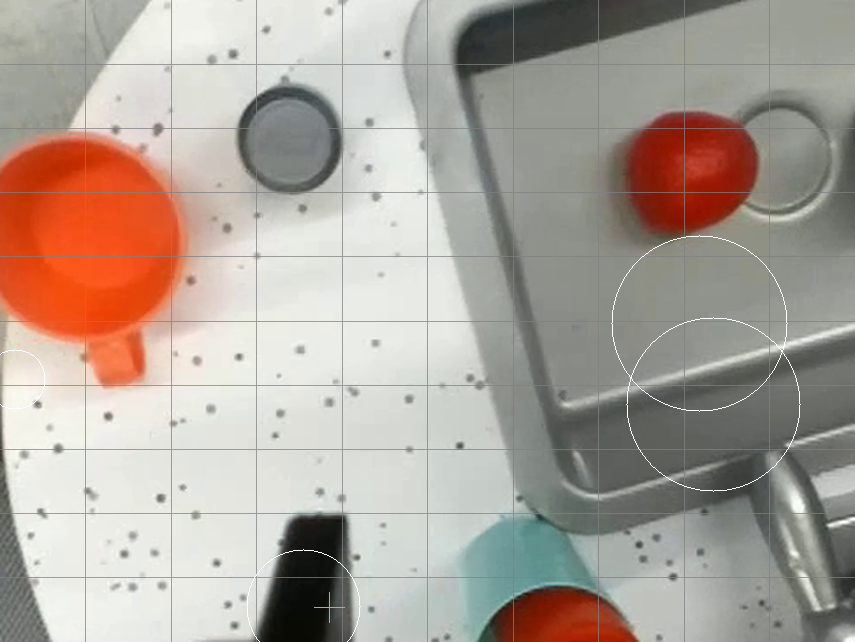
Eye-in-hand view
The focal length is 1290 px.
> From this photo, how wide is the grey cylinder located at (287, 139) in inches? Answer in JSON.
{"result_in": 1.0}
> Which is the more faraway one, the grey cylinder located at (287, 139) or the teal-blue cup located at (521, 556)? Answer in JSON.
{"result": "teal-blue cup"}
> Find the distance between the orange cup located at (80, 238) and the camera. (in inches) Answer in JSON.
{"result_in": 15.2}
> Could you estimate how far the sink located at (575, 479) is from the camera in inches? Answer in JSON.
{"result_in": 16.6}
